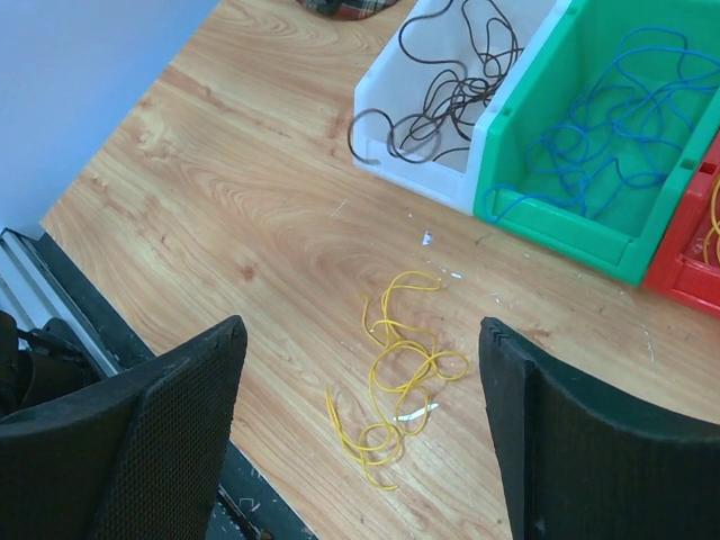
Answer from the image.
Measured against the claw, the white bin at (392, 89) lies right.
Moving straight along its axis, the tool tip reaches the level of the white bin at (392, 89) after 28.8 cm.
